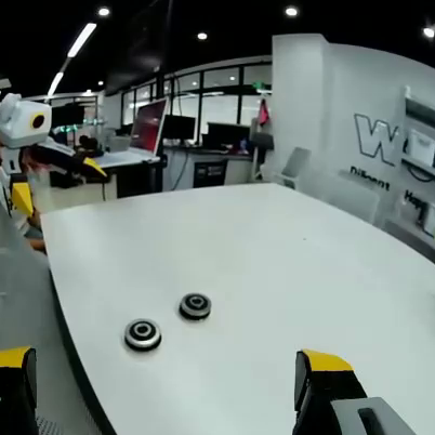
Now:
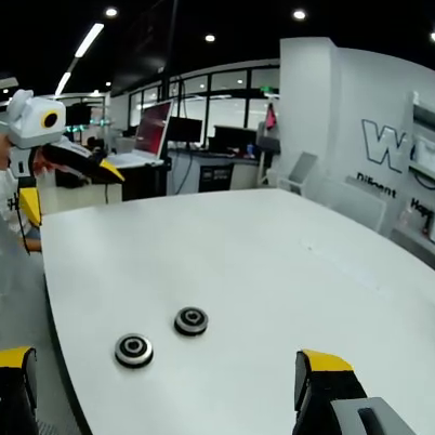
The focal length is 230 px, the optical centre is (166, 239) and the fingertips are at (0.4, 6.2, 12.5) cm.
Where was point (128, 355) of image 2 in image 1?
[137, 339]
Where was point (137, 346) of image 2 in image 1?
[146, 330]
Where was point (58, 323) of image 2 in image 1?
[67, 313]
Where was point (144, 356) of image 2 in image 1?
[152, 339]
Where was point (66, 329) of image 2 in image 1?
[74, 318]
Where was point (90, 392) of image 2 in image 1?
[102, 374]
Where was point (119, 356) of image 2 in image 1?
[129, 340]
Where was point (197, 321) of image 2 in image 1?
[201, 306]
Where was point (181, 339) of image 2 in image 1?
[186, 323]
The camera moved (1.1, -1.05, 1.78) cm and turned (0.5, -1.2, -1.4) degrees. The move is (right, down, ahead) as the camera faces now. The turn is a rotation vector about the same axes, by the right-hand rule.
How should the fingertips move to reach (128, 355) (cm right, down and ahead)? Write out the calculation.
Same point in image 1: (137, 339)
Lens distortion: too large to triangulate
Depth by eye ≈ 22.3 cm
Right of the camera ≈ -4.1 cm
Down from the camera ≈ 12.5 cm
From the fingertips = (right, down, depth) - fingertips = (-4.1, 12.5, 22.3) - (0.4, 6.2, 12.5) = (-4.5, 6.3, 9.8) cm
Would the fingertips close on that exact spot? no
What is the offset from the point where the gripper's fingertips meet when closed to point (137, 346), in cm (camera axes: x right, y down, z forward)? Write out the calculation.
Same point in image 1: (146, 330)
Lens distortion: too large to triangulate
Depth by eye ≈ 23.4 cm
Right of the camera ≈ -3.2 cm
Down from the camera ≈ 11.9 cm
From the fingertips = (right, down, depth) - fingertips = (-3.2, 11.9, 23.4) - (0.4, 6.2, 12.5) = (-3.6, 5.7, 10.9) cm
Would the fingertips close on that exact spot? no
